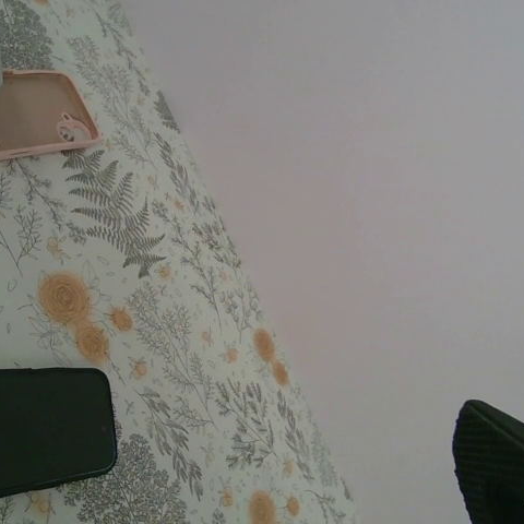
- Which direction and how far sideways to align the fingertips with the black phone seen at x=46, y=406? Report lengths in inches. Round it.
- 5 in left
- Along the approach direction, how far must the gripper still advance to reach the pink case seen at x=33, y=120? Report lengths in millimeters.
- 345 mm
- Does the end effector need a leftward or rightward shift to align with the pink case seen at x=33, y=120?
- left
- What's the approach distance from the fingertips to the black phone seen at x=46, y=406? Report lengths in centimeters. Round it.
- 17 cm
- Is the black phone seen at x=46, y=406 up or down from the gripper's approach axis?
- down
